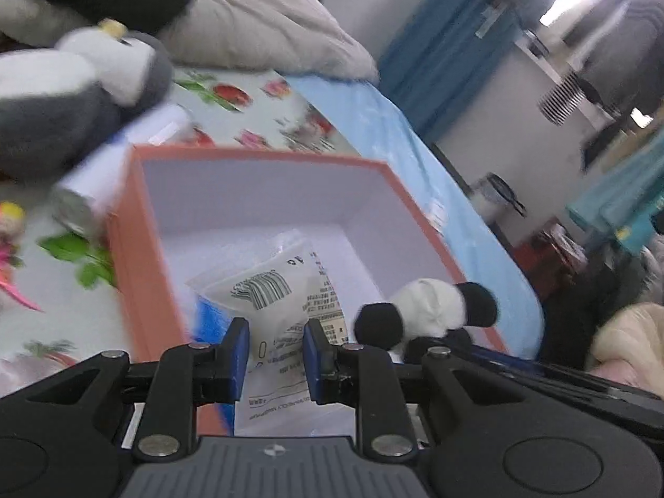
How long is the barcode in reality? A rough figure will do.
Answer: around 18 millimetres
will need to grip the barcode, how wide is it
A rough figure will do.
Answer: around 12 millimetres
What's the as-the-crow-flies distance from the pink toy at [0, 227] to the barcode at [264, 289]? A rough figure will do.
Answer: around 282 millimetres
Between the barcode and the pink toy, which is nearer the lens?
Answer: the barcode
